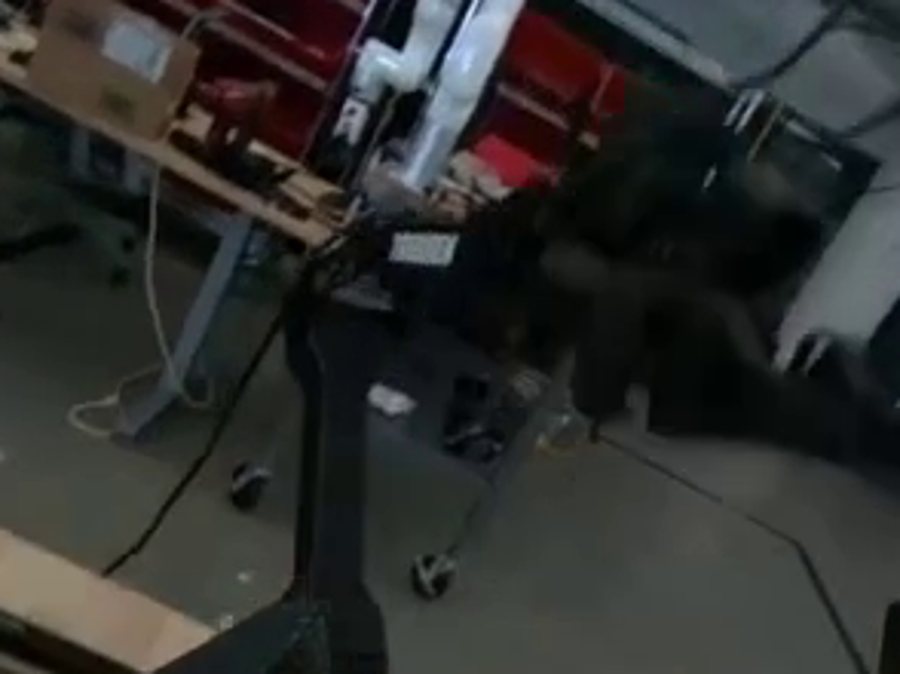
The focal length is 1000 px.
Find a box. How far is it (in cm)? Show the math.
Location: (114, 65)
Edges: (95, 117), (131, 9)
Size in pixels = sqrt((131 - 95)**2 + (117 - 9)**2) = 114 px
Actual size ~ 27.9 cm
Depth = focal length * actual size / size in pixels = 1000 * 27.9 / 114 = 244.7 cm
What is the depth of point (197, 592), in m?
2.467
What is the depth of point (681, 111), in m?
0.475
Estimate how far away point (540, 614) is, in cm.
313.9
